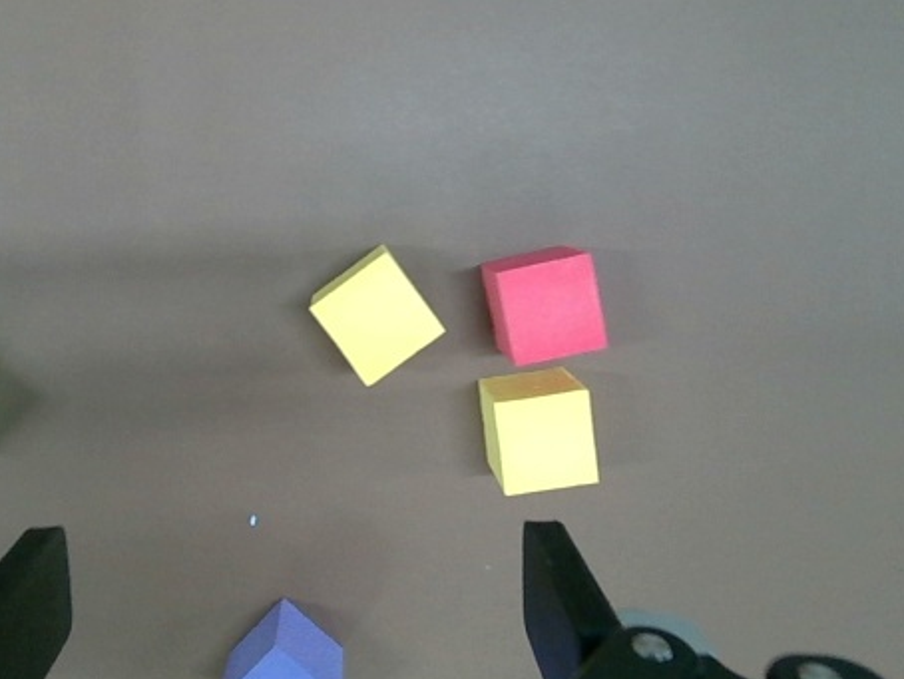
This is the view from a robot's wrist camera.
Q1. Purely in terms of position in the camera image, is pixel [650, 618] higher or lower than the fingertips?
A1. In the camera image, pixel [650, 618] appears lower than the fingertips.

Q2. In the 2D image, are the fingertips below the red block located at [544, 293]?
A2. Yes.

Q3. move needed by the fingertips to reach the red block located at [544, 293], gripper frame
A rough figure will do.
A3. The hand-frame displacement from the fingertips to the red block located at [544, 293] is 14 cm to the right, 0 cm up and 31 cm forward.

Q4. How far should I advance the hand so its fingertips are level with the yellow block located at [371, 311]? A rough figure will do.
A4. The along-axis distance from the fingertips to the yellow block located at [371, 311] works out to 31 cm.

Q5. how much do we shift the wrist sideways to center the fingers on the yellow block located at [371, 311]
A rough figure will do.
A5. Taken left-right from the claw, the yellow block located at [371, 311] is located 3 cm to the right.

